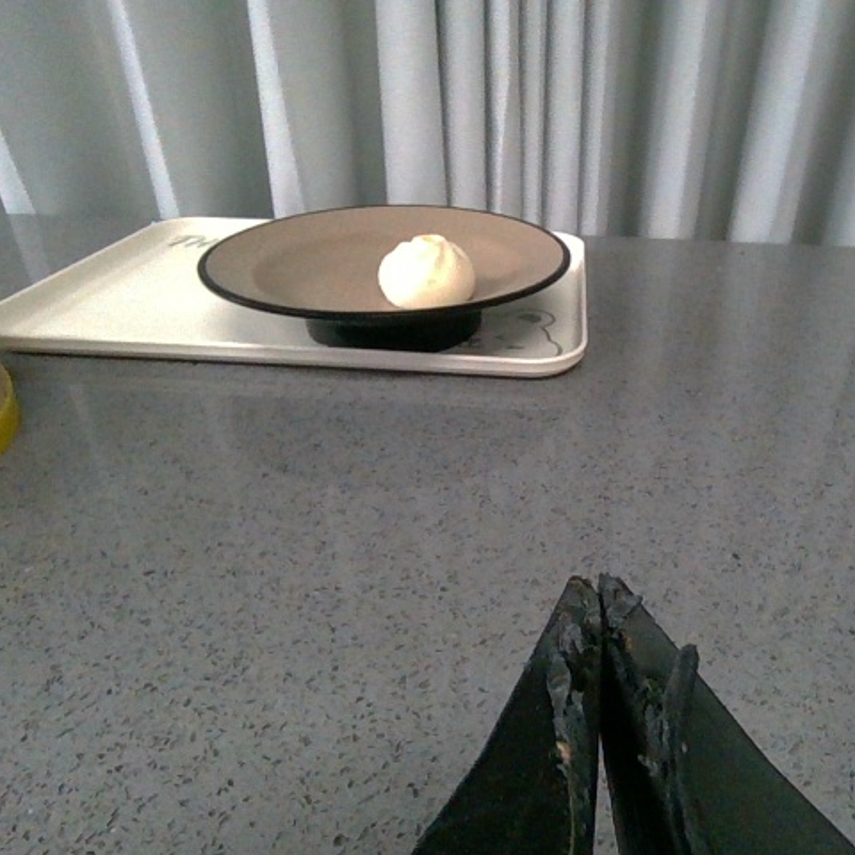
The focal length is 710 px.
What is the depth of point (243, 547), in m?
0.28
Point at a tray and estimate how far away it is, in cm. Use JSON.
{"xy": [130, 301], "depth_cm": 50.5}
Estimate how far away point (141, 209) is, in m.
0.73
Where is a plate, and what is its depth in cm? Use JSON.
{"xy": [309, 266], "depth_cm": 47.7}
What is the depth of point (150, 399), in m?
0.38
